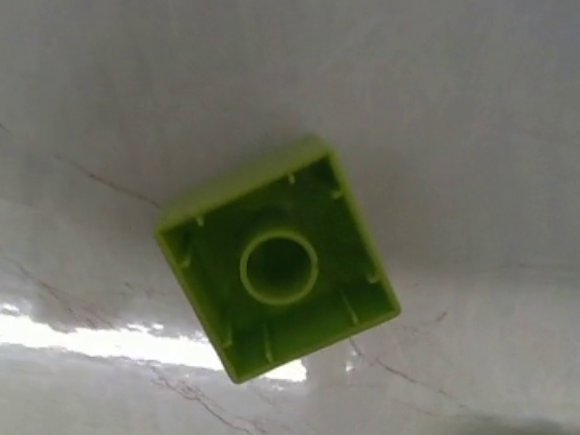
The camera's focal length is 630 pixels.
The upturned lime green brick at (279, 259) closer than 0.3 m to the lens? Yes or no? yes
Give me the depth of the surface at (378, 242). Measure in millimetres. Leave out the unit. 129
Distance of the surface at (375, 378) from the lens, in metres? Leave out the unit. 0.136
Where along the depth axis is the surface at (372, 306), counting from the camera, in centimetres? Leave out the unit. 10.7
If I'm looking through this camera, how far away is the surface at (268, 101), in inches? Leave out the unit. 4.7
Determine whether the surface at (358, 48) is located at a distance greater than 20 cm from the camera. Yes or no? no
